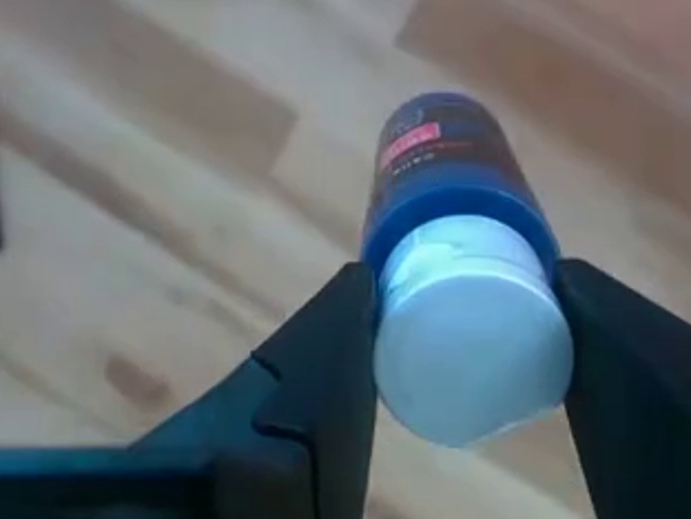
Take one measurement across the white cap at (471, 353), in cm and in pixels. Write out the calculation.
Physical span ≈ 3.1 cm
Edges: (419, 226), (502, 429)
Apparent span = sqrt((502 - 419)^2 + (429 - 226)^2) = 219 px
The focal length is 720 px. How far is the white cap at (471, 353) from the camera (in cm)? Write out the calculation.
Depth = focal length * physical span / apparent span = 720 * 3.1 / 219 = 10.2 cm
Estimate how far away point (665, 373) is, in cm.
6.8
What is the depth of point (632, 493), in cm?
7.5
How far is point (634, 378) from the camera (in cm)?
7.3
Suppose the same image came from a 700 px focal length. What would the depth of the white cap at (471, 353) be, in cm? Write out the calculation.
Depth = focal length * physical span / apparent span = 700 * 3.1 / 219 = 9.9 cm
